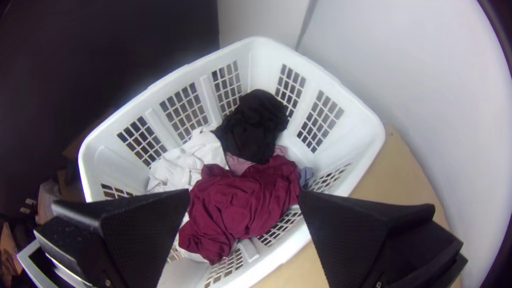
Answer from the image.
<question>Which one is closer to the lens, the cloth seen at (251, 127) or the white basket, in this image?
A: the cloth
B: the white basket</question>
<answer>B: the white basket</answer>
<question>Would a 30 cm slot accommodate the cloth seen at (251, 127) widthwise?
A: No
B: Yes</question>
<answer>B: Yes</answer>
